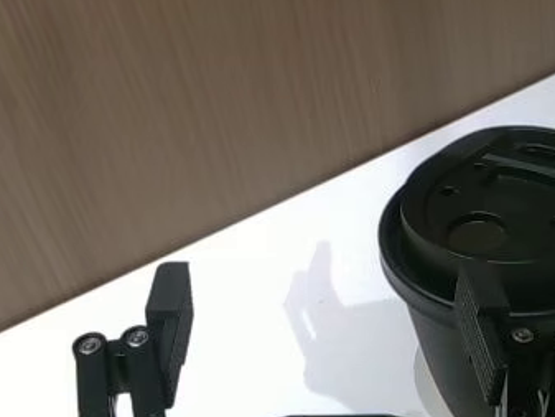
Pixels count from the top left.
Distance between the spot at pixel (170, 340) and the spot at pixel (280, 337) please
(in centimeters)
roughly 17.2 cm

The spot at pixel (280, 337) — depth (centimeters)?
roughly 32.8 cm

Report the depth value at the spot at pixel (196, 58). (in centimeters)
roughly 35.8 cm

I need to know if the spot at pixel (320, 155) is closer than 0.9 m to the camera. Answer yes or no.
yes

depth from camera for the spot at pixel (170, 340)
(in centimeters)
roughly 16.1 cm

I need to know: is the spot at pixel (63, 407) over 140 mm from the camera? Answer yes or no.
yes

